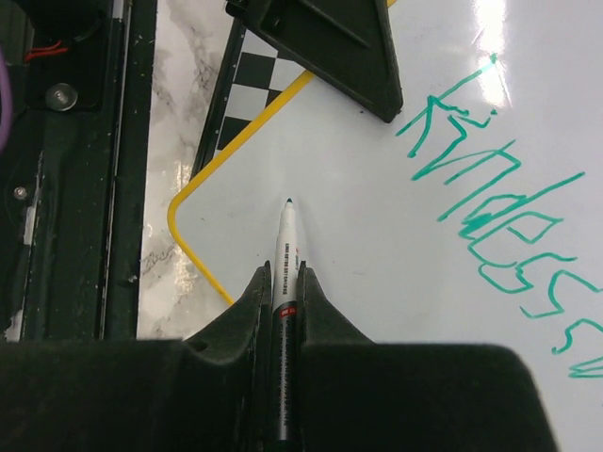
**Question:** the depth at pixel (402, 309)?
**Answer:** 9.3in

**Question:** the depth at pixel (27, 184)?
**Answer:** 13.6in

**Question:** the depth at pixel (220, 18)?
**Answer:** 15.7in

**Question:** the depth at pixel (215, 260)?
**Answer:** 10.4in

